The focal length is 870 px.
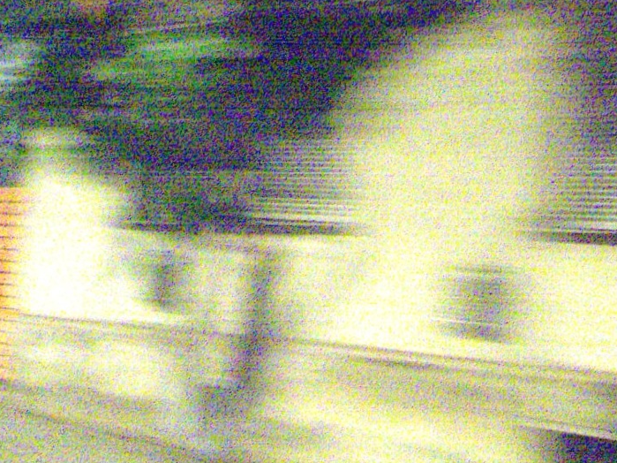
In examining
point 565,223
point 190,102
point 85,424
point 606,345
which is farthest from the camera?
point 85,424

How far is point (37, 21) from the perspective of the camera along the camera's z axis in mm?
2742

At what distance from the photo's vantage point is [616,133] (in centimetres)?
551

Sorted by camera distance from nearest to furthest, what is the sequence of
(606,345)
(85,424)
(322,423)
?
(606,345) < (322,423) < (85,424)

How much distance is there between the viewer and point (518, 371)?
5.44 meters

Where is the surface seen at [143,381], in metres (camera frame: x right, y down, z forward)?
(-1.37, 1.22, 7.40)

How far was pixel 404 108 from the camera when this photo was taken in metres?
6.29

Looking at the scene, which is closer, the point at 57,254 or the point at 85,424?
the point at 85,424

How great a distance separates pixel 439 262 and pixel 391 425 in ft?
3.72

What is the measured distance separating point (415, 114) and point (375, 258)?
40.0 inches

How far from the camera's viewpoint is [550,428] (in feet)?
17.2

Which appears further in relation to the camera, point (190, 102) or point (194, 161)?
point (190, 102)

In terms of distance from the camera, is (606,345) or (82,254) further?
(82,254)

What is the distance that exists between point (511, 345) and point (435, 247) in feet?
2.88

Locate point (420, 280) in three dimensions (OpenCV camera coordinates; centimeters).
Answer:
(79, 33, 602)

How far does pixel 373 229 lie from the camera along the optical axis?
6.32m

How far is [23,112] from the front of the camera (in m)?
3.11

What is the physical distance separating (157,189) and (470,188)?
309cm

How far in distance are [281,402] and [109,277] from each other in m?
2.22

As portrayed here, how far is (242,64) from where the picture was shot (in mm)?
2964

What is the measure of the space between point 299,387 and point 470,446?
57.3 inches

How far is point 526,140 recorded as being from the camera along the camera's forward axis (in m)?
5.66

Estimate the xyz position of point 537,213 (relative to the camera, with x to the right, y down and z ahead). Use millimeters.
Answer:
(1491, -116, 5570)
